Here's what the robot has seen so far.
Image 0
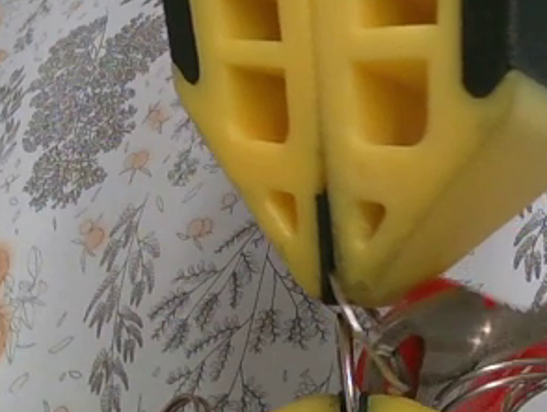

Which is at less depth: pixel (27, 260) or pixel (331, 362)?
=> Looks like pixel (331, 362).
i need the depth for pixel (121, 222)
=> Pixel (121, 222) sits about 37.0 centimeters away.
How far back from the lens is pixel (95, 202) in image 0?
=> Somewhere near 38.7 centimeters.
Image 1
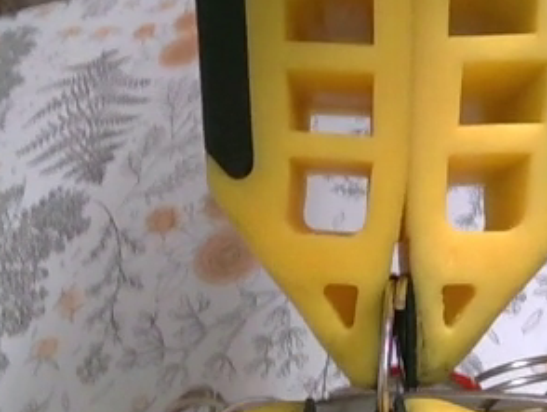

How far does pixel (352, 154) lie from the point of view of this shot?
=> Its depth is about 9.1 centimeters.
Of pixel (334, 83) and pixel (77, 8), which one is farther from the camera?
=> Pixel (77, 8) is more distant.
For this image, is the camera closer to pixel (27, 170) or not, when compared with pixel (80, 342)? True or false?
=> False.
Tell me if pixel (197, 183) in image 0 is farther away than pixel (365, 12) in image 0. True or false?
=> True.
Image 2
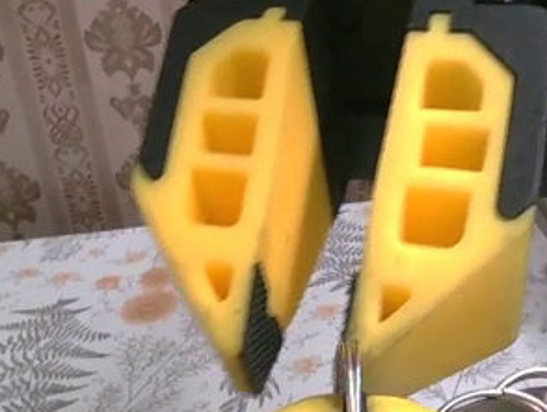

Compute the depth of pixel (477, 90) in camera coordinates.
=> I'd estimate 12.1 centimeters.
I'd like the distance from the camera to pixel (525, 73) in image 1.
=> Depth: 8.8 centimeters.
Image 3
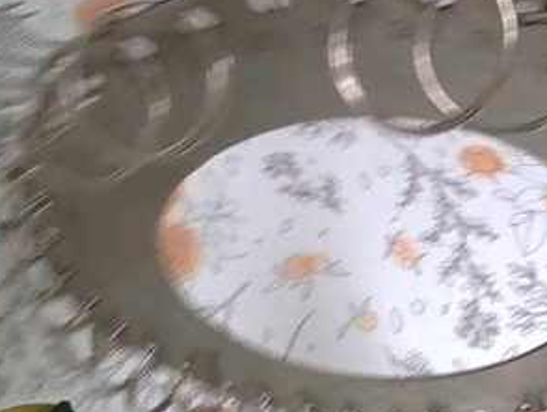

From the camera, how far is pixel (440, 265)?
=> About 31.6 centimeters.
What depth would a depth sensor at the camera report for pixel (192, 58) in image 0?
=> About 9.8 centimeters from the camera.
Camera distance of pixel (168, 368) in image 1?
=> Its depth is about 35.4 centimeters.
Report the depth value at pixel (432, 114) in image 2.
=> 11.9 centimeters or so.
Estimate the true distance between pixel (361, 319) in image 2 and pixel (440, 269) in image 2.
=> Close to 1.4 centimeters.
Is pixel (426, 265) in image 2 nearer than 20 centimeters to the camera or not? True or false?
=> True.
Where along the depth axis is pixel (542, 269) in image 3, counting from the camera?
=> Approximately 30.6 centimeters.
